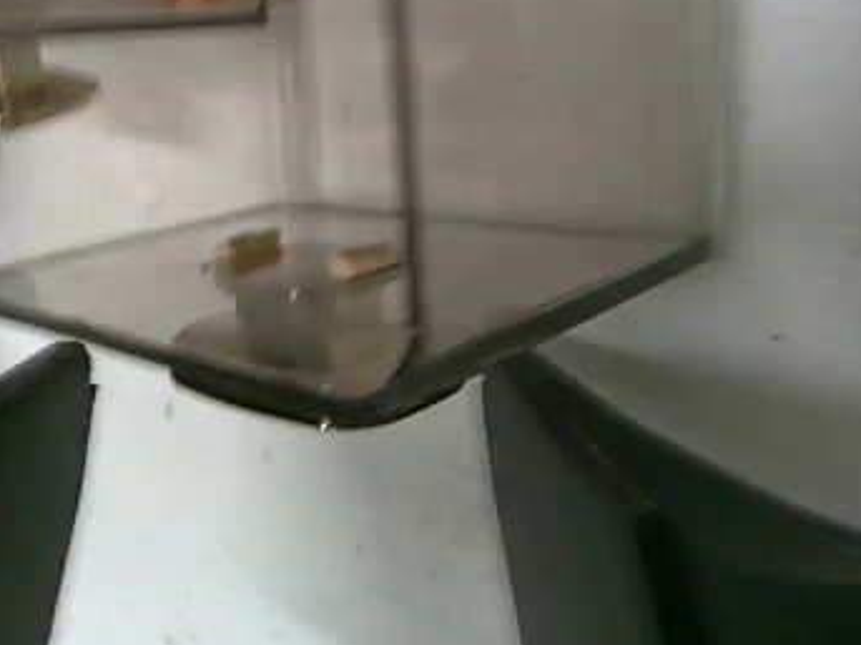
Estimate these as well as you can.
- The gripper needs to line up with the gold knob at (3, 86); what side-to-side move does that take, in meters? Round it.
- Left: 0.05 m.
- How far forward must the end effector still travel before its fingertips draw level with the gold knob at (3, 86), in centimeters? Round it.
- Approximately 5 cm.
